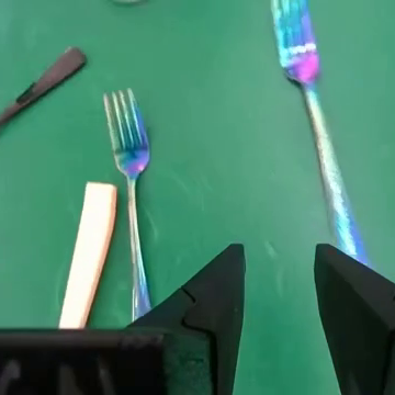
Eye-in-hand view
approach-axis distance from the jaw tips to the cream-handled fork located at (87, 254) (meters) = 0.094
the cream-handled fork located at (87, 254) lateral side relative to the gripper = left
